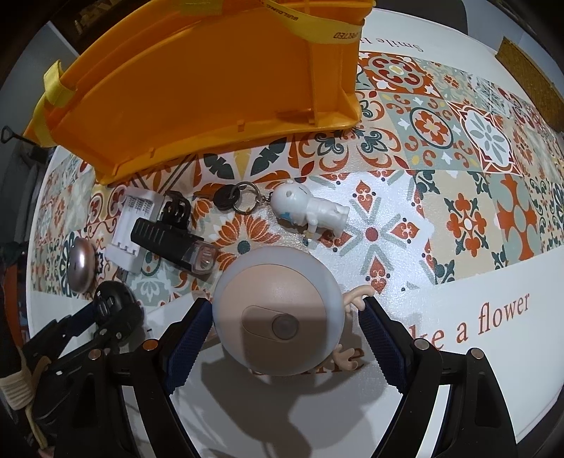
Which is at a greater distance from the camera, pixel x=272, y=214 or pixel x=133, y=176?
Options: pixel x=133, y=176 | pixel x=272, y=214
pixel x=133, y=176
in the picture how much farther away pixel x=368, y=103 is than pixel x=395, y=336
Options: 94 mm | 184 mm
94 mm
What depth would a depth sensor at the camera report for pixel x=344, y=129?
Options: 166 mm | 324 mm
166 mm
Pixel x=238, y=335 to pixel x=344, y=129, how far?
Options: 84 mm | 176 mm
176 mm
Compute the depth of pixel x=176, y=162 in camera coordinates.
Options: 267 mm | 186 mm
186 mm
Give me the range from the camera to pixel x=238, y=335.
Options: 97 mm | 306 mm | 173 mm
97 mm
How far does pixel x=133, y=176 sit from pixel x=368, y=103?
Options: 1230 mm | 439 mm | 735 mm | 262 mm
262 mm
